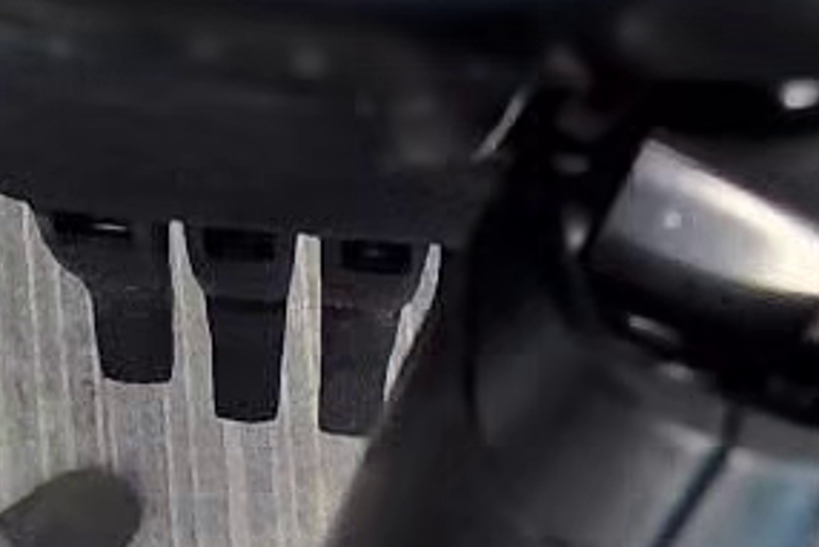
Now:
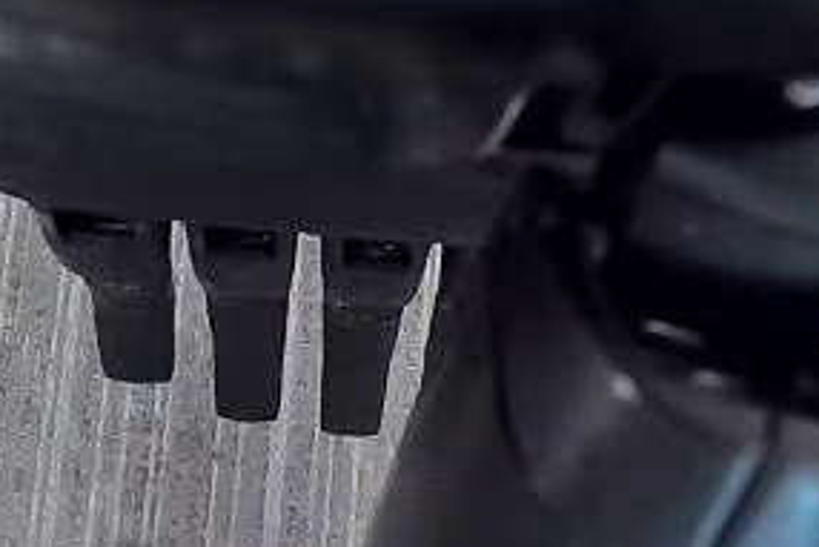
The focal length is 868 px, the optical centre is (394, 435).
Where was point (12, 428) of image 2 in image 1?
out of view
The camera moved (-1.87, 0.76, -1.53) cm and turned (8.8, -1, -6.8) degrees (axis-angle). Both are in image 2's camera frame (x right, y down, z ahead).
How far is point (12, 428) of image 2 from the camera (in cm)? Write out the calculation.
Match in image 1: out of view, so can't triangulate
Depth ≈ 56.6 cm
